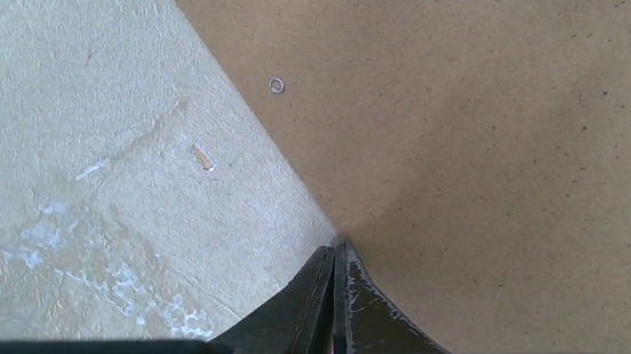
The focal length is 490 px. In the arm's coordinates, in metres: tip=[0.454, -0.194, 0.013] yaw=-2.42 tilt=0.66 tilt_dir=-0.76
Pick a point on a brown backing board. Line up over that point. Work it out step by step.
Brown backing board: at (553, 117)
Spot straight below the gripper: (339, 252)
Error right in the image ~ 0.061 m
Error up in the image ~ 0.042 m
Image right, in the arm's axes = (cos(yaw), sin(yaw)) = (cos(-2.42), sin(-2.42)) = (-0.751, -0.661)
Image up, in the arm's axes = (-sin(yaw), cos(yaw)) = (0.661, -0.751)
Move = error right * image right + error up * image up = 0.061 * (-0.751, -0.661) + 0.042 * (0.661, -0.751) = (-0.018, -0.072) m
New position = tip + move = (0.454, -0.194) + (-0.018, -0.072) = (0.436, -0.266) m
Length of the move = sqrt((-0.018)**2 + (-0.072)**2) = 0.074 m
Lined up before the move (within 0.02 m)? 0.074 >= 0.02, so no
